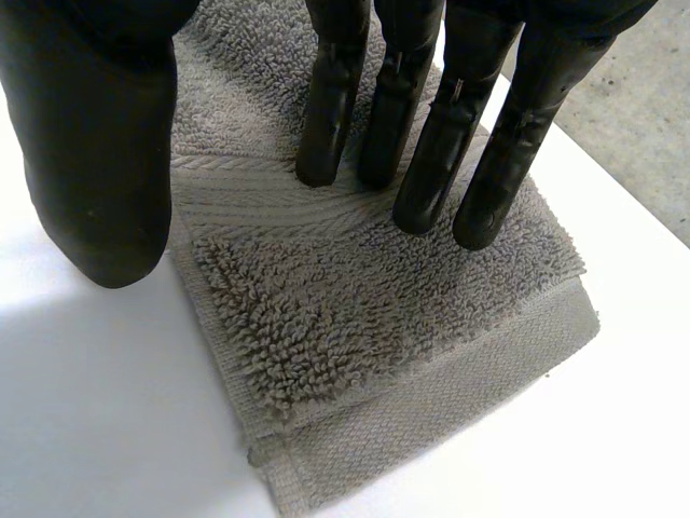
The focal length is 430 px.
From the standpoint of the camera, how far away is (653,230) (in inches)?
18.44

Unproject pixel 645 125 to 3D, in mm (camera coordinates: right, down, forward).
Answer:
(382, -163, 529)

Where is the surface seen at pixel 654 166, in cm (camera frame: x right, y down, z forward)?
(39.7, -11.2, 53.2)

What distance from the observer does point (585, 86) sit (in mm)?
559

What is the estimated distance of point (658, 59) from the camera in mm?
507

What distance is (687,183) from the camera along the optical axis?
516 mm

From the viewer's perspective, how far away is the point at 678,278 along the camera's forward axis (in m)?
0.355

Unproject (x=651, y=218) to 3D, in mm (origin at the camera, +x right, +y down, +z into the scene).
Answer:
(377, -45, 511)

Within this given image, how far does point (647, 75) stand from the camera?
20.32 inches

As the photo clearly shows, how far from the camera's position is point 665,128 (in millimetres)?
517

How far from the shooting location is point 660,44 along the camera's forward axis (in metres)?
0.503

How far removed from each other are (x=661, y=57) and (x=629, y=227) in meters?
0.255

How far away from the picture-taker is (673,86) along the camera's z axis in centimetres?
50.4
